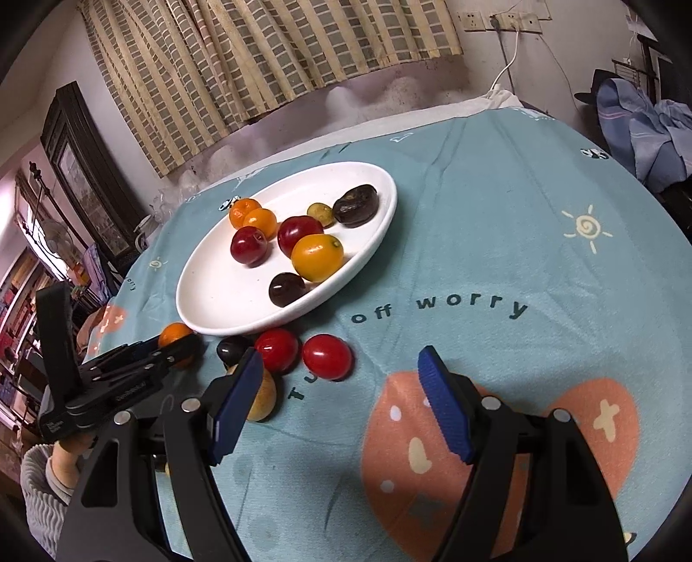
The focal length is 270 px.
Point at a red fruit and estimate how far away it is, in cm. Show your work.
Position in the image: (296, 227)
Edge pixels: (278, 245), (314, 218)
Size in pixels = √((314 - 278)² + (245 - 218)²) = 45 px
Real size ≈ 3.9 cm
Distance from the camera = focal length × real size / size in pixels = 270 × 3.9 / 45 = 23.4 cm
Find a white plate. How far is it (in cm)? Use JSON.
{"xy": [222, 297], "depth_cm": 26.1}
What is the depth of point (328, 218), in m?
0.261
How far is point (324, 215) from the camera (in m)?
0.259
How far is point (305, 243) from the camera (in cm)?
19.6
